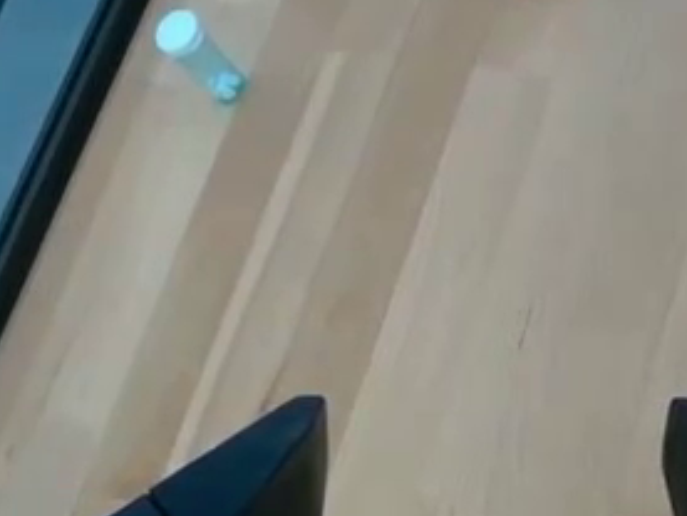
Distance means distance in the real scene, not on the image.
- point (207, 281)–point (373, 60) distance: 165 millimeters.
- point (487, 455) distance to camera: 388 millimeters.
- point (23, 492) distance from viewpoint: 477 millimeters.
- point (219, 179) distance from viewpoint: 502 millimeters.
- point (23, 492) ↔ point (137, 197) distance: 188 millimeters.
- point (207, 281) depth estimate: 481 millimeters.
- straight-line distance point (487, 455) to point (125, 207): 277 millimeters.
